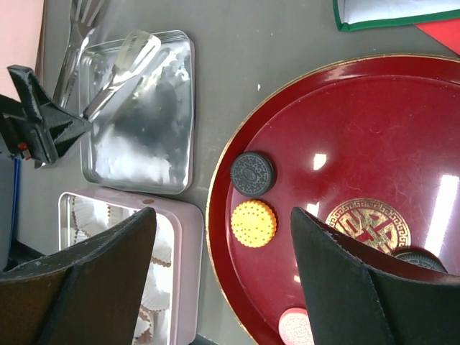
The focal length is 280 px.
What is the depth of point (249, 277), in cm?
30.4
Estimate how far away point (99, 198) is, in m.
0.330
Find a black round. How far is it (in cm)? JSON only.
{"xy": [251, 172], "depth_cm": 27.7}
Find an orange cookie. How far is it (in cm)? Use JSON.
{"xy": [253, 218], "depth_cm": 28.3}
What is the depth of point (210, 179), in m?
0.318
